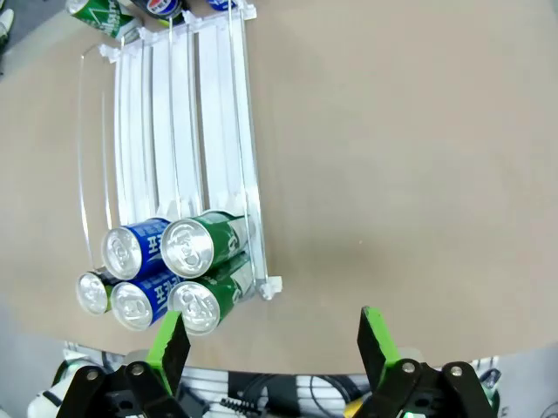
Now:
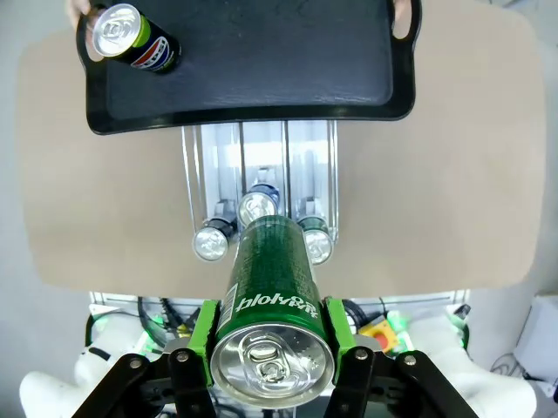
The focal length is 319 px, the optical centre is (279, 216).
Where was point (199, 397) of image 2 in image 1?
on the gripper
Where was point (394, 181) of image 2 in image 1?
[359, 207]
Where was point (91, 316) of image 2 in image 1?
[64, 361]
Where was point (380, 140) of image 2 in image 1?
[332, 149]
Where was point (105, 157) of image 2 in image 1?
[44, 194]
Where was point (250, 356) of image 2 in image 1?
moved
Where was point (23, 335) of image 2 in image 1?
[42, 373]
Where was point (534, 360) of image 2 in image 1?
out of view
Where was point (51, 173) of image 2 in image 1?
[8, 212]
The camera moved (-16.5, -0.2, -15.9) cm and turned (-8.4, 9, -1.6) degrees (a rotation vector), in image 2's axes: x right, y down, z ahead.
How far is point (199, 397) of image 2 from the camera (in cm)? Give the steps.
In image 1: it moves with the camera, so can't triangulate
Estimated depth ≈ 8.0 cm
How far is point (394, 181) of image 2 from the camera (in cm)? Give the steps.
In image 1: (359, 207)
Lens distortion: too large to triangulate
Estimated depth ≈ 53.3 cm
